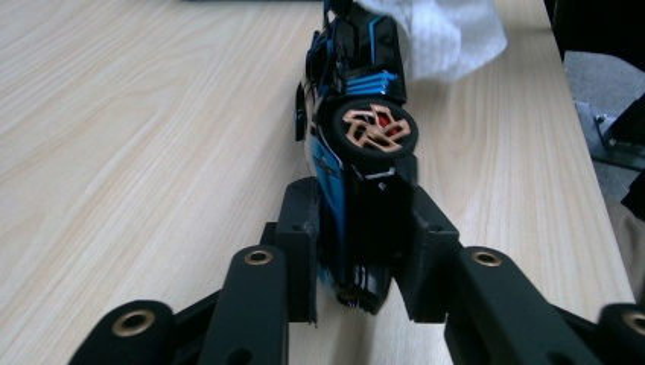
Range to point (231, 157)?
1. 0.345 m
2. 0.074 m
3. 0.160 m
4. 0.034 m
3

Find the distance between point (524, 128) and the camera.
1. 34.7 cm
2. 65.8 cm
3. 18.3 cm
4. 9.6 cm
3

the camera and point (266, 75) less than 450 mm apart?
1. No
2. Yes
2

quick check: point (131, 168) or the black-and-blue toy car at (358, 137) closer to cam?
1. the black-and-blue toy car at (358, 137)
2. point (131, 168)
1

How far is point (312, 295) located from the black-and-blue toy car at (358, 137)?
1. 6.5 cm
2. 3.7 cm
2

